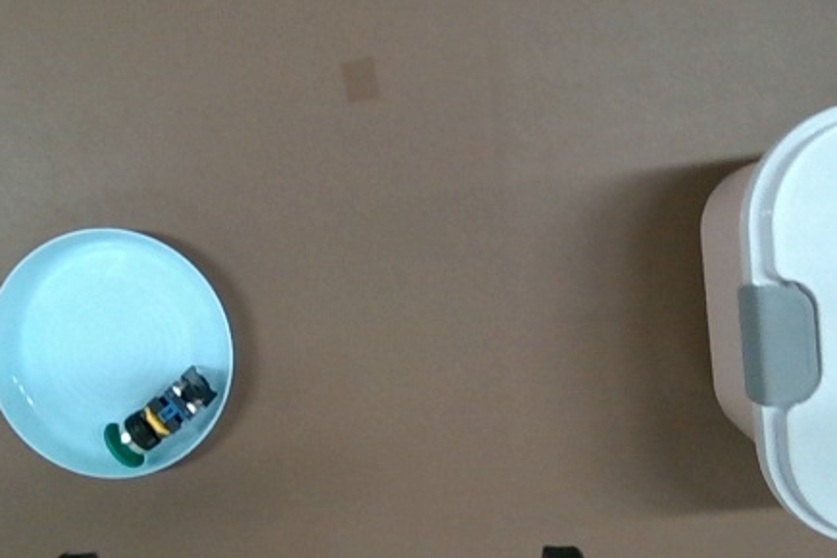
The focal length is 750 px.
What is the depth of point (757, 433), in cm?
40.0
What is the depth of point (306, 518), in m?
0.565
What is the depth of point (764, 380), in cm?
38.4
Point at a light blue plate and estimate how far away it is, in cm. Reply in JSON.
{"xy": [101, 318], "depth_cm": 55.8}
